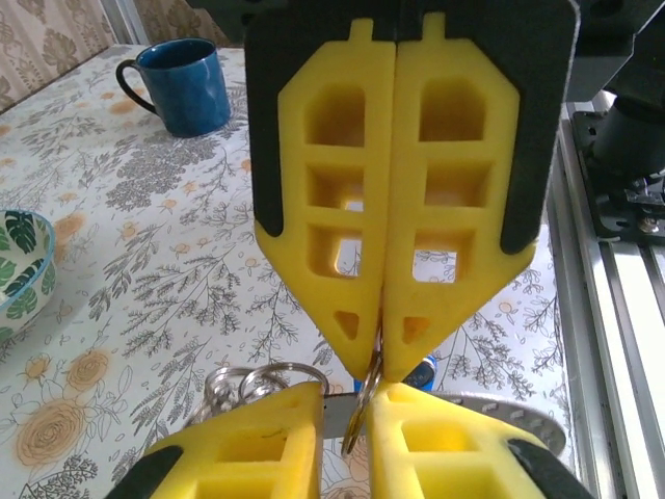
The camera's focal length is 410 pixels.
the blue mug located at (181,70) left-right relation to gripper = left
gripper line to the blue mug located at (181,70), vertical (wrist cam) (cm; positive means down) = -5.8
the green-and-white patterned bowl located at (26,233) lateral offset from the jaws (cm; count left as positive) = 25.2
fingertip approach offset of the green-and-white patterned bowl (cm) = 22.5
the blue mug located at (181,70) ahead of fingertips along the approach axis (cm) = 38.9
